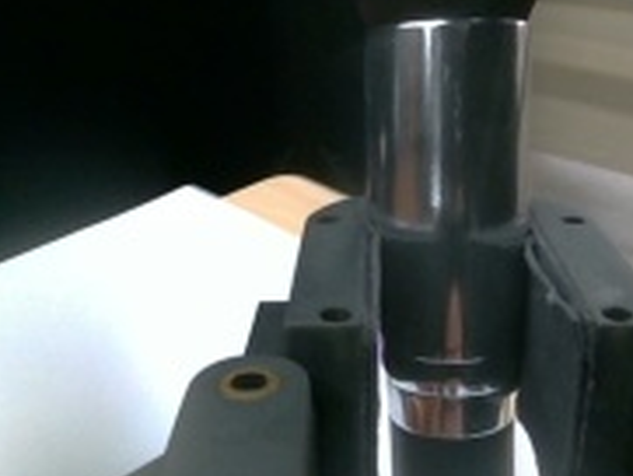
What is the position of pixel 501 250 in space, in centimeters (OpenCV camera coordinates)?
(2.3, 0.1, 9.1)

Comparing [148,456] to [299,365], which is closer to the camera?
[299,365]

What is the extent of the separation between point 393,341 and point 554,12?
1582 mm

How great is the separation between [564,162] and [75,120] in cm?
102.2

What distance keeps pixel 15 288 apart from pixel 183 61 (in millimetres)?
1055

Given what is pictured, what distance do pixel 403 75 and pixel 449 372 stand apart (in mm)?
37

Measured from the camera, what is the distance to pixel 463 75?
0.086 meters

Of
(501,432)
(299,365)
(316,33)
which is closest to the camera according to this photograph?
(299,365)

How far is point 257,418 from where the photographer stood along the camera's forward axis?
2.62 inches

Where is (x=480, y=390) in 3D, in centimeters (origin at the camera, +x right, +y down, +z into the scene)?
(2.1, 1.9, 9.4)

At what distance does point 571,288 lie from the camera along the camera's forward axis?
8.1 centimetres

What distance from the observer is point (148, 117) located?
1.511 meters

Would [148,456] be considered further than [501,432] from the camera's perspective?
Yes

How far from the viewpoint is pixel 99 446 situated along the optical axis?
1.318 feet

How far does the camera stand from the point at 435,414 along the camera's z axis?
0.312ft

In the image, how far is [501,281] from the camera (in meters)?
0.092

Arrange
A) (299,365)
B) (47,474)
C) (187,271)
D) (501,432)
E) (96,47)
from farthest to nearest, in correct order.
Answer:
1. (96,47)
2. (187,271)
3. (47,474)
4. (501,432)
5. (299,365)

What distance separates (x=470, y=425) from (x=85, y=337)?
1.397 ft

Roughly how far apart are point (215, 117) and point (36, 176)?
1.288ft

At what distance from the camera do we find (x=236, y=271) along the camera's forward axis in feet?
1.770

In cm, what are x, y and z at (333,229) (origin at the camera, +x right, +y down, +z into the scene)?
(0.3, -0.1, 10.0)

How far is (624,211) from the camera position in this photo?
1585 millimetres

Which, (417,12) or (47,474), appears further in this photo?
(47,474)
